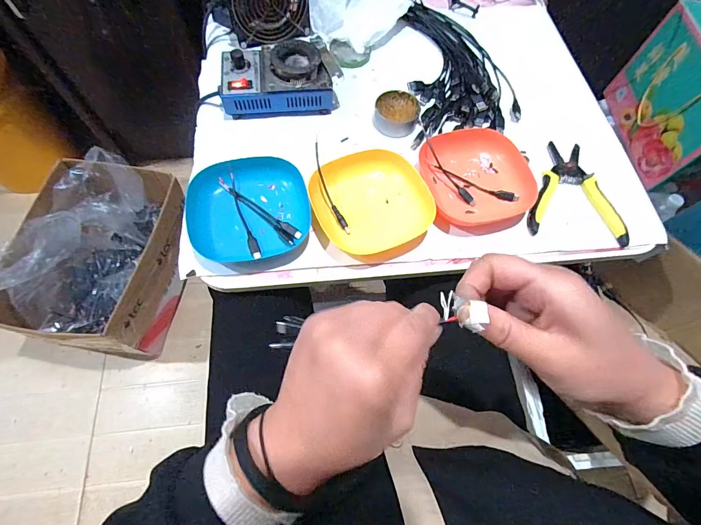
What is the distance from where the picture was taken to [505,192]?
465 mm

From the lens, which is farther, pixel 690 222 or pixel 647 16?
pixel 647 16

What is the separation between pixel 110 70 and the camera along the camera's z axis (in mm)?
788

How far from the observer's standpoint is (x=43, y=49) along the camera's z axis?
2.474ft

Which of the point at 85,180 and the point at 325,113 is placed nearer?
the point at 325,113

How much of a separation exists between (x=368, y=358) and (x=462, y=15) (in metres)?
0.685

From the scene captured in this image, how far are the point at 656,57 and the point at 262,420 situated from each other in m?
1.085

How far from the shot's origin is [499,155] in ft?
1.578

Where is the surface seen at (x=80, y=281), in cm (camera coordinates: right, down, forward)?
(-60.1, 4.3, 79.6)

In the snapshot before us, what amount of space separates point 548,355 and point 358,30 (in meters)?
0.576

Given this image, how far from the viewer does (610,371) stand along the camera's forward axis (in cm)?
19.7

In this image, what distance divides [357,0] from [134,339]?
77.0 cm

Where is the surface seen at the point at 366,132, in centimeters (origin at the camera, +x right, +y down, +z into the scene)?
(2.3, -18.6, 50.8)

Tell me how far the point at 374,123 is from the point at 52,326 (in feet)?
2.313

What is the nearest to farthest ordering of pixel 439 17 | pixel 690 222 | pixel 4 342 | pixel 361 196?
pixel 361 196, pixel 439 17, pixel 690 222, pixel 4 342

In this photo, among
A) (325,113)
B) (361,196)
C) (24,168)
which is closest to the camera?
(361,196)

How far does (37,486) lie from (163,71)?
92.7 centimetres

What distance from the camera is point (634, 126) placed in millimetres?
850

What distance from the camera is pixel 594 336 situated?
19.5 centimetres

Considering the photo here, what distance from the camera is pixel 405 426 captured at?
0.199 m

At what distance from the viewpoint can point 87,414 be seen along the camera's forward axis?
0.846 meters

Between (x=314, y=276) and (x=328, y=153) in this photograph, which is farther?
(x=328, y=153)

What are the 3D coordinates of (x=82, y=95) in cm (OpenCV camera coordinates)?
(-64.9, -40.4, 86.6)
